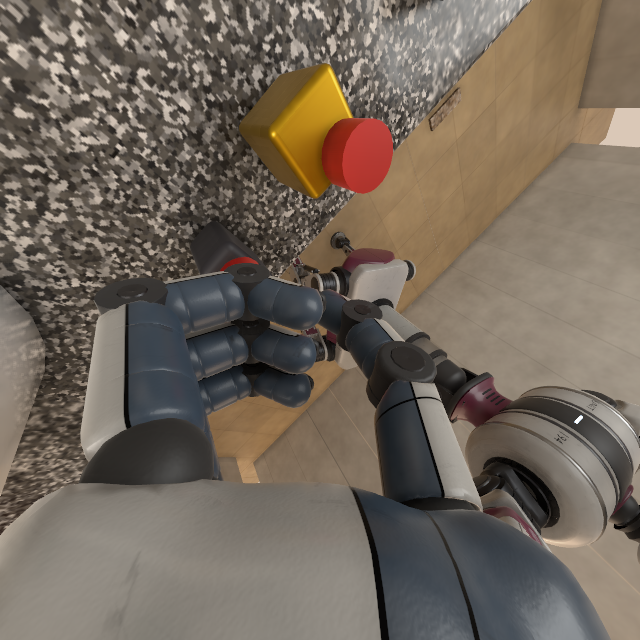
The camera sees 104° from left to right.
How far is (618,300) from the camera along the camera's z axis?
1.461 meters

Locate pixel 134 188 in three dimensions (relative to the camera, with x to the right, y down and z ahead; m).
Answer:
(-0.151, -0.107, 0.202)

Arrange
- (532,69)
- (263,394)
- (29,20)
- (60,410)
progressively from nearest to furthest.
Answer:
(263,394) < (29,20) < (60,410) < (532,69)

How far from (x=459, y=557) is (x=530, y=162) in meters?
2.719

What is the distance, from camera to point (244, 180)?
0.238m

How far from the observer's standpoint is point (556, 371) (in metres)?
1.477

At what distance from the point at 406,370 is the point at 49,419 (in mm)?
391

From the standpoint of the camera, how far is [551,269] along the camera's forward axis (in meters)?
1.708

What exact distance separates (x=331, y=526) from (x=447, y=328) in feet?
6.987

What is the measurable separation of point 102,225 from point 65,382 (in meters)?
0.178

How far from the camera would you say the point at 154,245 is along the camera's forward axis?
23.1 centimetres

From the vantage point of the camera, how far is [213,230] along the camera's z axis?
22.1 cm

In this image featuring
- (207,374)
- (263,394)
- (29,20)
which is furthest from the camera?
(29,20)

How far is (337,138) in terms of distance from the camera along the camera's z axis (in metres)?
0.167

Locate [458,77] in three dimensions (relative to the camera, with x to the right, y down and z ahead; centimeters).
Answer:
(16.1, -28.2, 28.8)

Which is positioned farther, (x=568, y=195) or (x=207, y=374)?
(x=568, y=195)

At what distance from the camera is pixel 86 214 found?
7.74 inches

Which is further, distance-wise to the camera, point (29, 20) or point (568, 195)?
point (568, 195)

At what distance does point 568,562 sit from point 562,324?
123.2cm

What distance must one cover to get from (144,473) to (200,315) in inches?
1.95

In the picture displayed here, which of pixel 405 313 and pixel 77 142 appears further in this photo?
pixel 405 313

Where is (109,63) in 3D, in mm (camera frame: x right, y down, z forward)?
(-138, -168, 162)

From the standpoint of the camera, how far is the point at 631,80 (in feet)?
4.961
